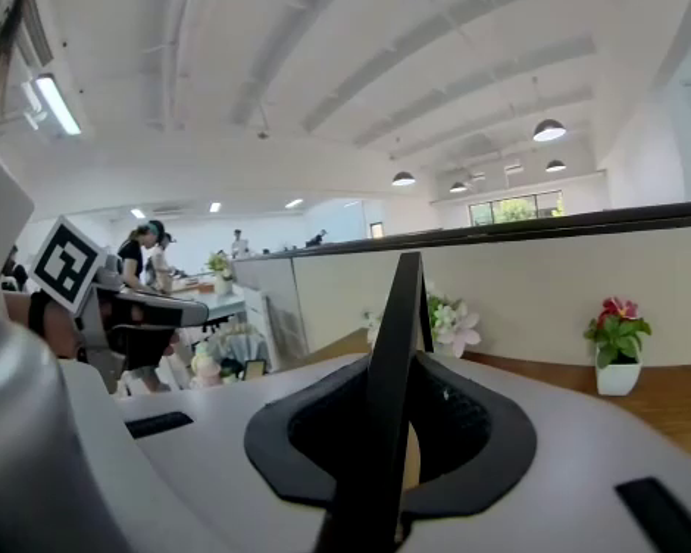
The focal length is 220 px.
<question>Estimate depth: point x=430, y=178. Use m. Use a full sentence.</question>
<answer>Point x=430, y=178 appears at a camera distance of 5.494 metres.</answer>
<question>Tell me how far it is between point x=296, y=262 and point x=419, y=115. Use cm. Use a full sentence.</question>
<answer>The 3D distance between point x=296, y=262 and point x=419, y=115 comes to 412.8 centimetres.</answer>
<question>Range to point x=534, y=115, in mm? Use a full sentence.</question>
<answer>Point x=534, y=115 is at a depth of 2682 millimetres.</answer>
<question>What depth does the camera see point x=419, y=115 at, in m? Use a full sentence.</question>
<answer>Point x=419, y=115 lies at roughly 3.402 metres from the camera.</answer>
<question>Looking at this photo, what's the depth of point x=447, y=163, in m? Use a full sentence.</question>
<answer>Measured from the camera, point x=447, y=163 is 5.116 metres away.</answer>
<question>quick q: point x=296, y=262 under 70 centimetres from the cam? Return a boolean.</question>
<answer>False</answer>
